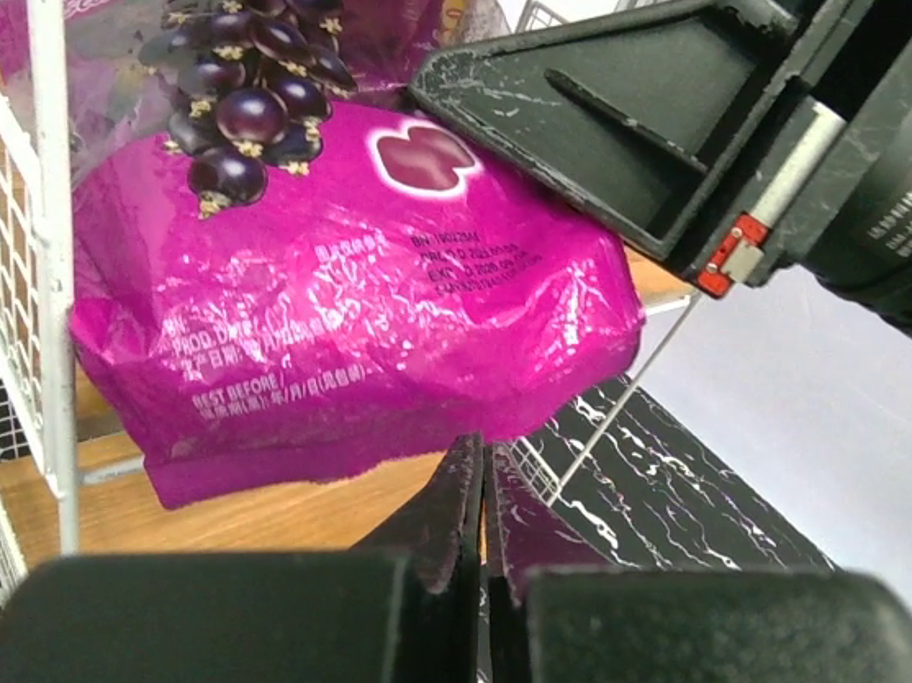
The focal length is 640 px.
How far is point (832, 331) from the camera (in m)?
0.625
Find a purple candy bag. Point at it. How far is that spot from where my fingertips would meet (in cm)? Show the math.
Where the fingertips would meet: at (486, 459), depth ~ 14.9 cm
Purple candy bag: at (397, 300), depth ~ 13.6 cm
Ahead = object depth - fingertip depth = 13.6 - 14.9 = -1.3 cm
Right of the fingertips ~ -1.9 cm
Down from the fingertips ~ -3.5 cm
Straight-line distance = sqrt(ahead**2 + right**2 + down**2) = sqrt((-1.3)**2 + (-1.9)**2 + (-3.5)**2) = 4.2 cm
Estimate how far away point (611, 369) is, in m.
0.166
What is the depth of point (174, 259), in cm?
12.2
